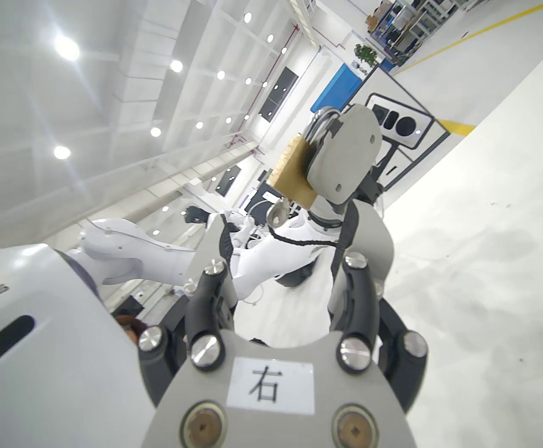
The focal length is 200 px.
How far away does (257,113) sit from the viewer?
234.90 inches

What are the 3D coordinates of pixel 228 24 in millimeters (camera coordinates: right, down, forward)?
(-968, -3687, 3720)

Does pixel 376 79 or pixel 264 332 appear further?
pixel 264 332

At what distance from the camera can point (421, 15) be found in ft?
12.820

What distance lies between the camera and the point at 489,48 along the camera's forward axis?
191.7 centimetres

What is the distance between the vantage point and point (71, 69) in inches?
85.36

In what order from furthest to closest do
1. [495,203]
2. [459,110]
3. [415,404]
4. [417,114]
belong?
[459,110] > [495,203] > [415,404] > [417,114]

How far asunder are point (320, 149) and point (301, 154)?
0.011m

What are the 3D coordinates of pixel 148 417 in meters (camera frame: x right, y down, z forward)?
(-0.179, 0.279, 0.248)

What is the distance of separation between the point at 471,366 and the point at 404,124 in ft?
0.824

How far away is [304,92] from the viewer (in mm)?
5822

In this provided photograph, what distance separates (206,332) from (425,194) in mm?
505

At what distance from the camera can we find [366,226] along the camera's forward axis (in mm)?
97

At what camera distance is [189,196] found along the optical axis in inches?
206.90

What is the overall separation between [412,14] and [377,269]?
21.093ft

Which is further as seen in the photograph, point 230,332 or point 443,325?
point 443,325

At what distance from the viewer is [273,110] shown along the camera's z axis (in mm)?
5934

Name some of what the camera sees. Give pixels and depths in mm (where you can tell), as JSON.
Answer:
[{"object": "brass lock", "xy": [292, 172], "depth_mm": 118}, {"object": "silver key", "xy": [278, 215]}]
